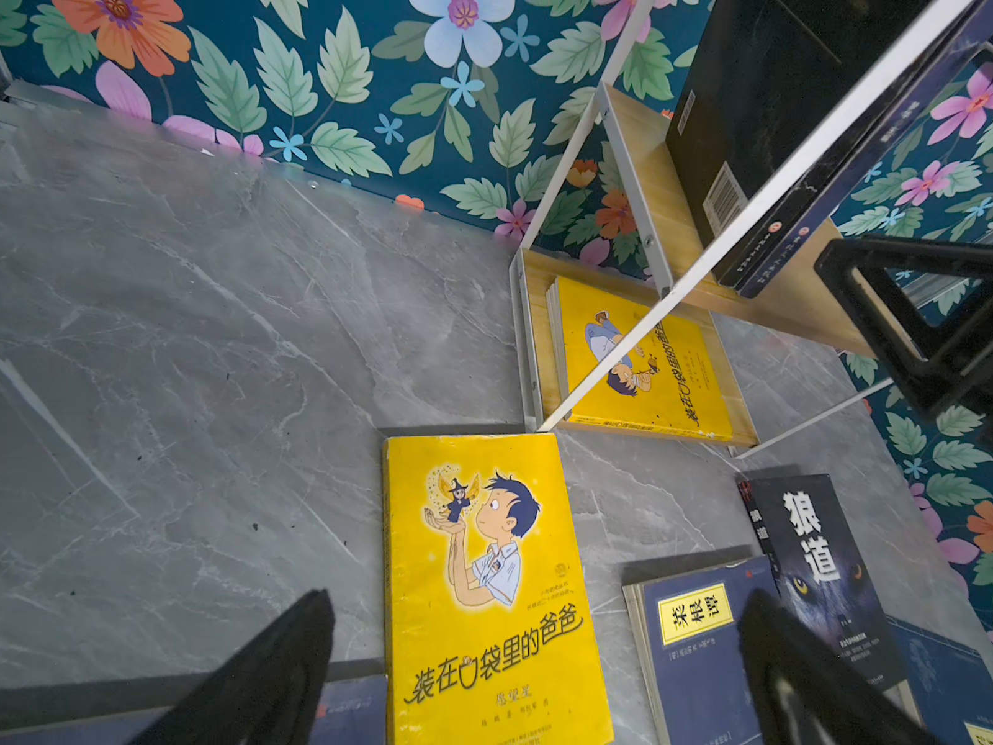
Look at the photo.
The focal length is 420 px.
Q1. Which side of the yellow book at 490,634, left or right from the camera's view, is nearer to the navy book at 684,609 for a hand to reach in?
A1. Right

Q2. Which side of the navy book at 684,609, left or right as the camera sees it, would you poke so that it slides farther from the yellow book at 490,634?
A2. Left

